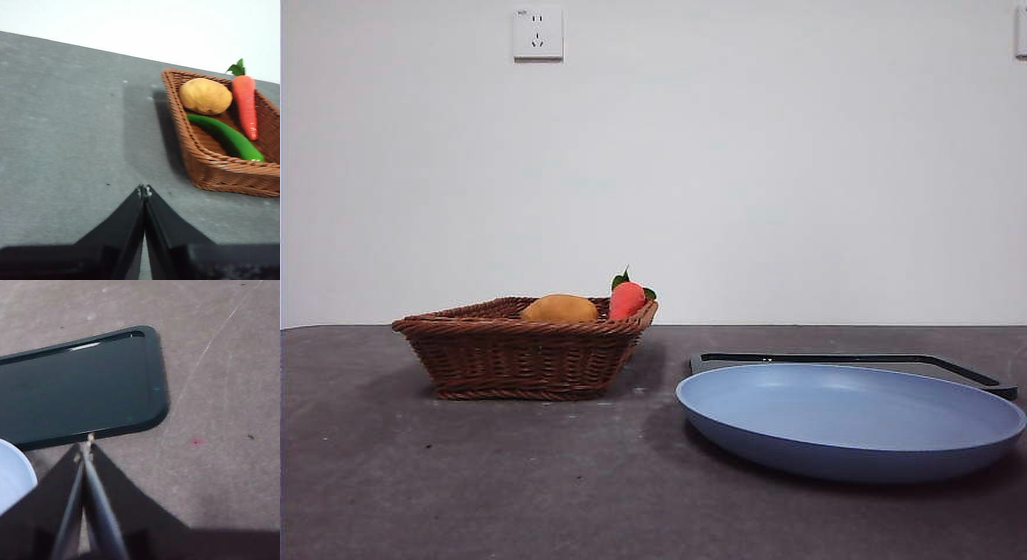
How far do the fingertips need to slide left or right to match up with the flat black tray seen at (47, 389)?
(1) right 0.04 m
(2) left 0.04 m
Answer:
(2) left 0.04 m
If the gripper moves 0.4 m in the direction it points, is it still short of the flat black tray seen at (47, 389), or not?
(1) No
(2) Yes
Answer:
(1) No
